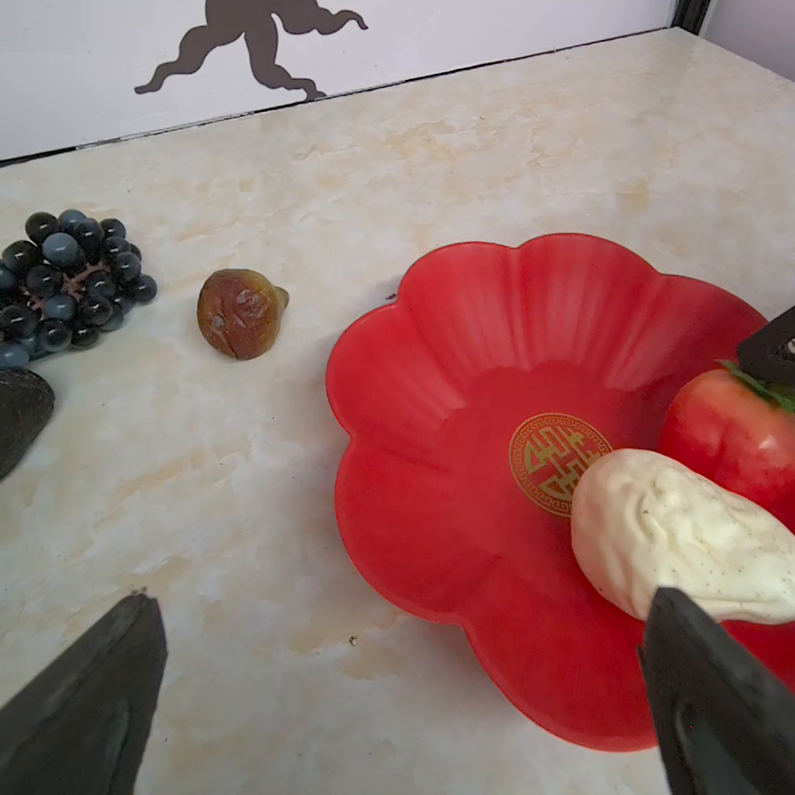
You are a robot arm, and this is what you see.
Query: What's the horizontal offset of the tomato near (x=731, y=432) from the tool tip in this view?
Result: 6.1 in to the right.
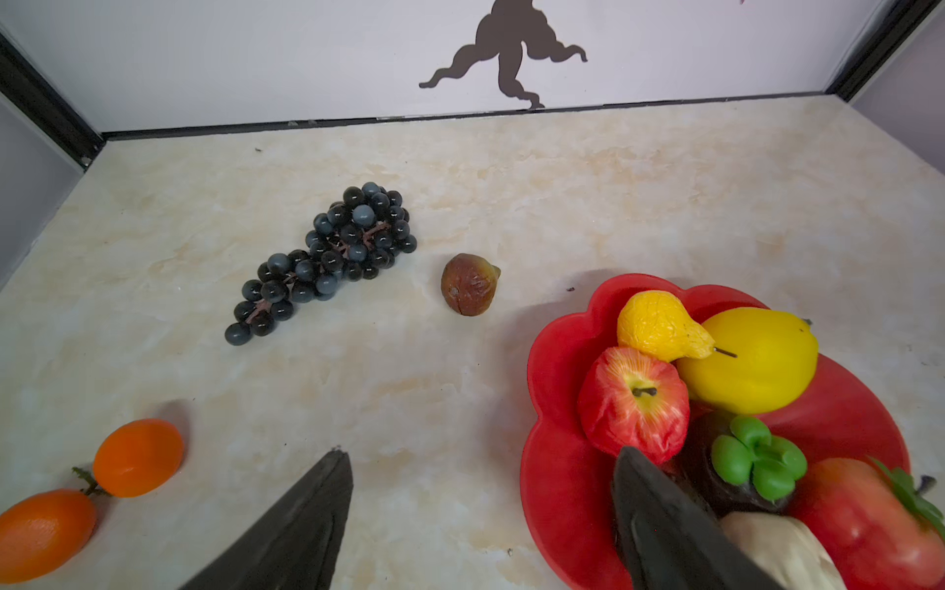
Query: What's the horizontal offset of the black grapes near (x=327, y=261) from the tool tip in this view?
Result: 5.0 in to the left.
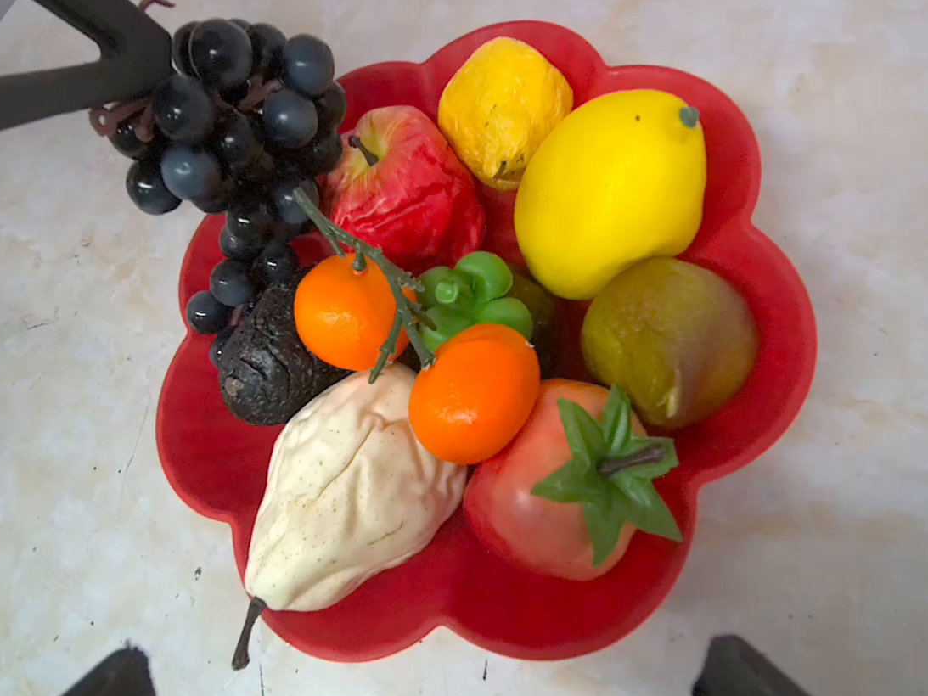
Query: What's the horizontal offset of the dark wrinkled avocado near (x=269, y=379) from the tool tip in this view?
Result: 2.4 in to the left.
